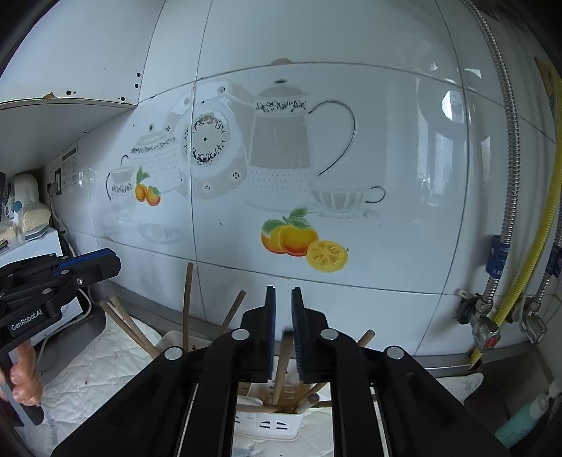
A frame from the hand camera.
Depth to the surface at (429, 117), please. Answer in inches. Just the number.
6.2

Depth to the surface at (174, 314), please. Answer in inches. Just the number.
13.1

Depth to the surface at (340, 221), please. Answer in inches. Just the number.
8.6

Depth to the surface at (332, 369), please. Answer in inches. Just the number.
2.6

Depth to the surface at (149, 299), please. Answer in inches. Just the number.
14.1

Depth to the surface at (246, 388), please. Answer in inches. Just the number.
7.1

